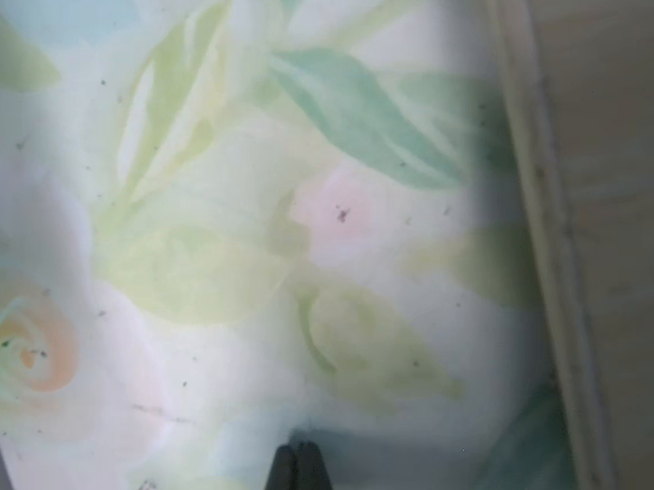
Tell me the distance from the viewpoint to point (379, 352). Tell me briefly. From the lens, point (379, 352) is about 0.091m away.
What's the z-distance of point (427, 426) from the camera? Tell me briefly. Point (427, 426) sits 0.092m from the camera.
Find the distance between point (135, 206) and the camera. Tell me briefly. Point (135, 206) has a depth from the camera of 0.090m.
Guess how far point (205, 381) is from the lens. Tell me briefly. The camera is separated from point (205, 381) by 0.095m.
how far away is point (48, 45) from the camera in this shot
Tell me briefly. The photo places point (48, 45) at a depth of 0.086m.
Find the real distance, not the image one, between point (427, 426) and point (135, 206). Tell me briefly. The 3D distance between point (427, 426) and point (135, 206) comes to 0.083m.
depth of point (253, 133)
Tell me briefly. Point (253, 133) lies at roughly 0.086m from the camera.
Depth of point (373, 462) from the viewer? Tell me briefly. Point (373, 462) is at a depth of 0.095m.
